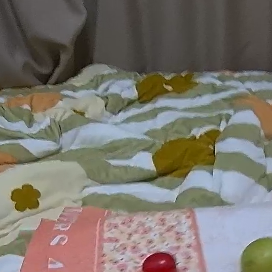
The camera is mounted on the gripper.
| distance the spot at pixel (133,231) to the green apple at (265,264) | 16.4 centimeters |
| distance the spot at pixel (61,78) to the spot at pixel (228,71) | 66.6 centimeters |
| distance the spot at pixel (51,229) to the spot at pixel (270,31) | 137.7 centimeters |
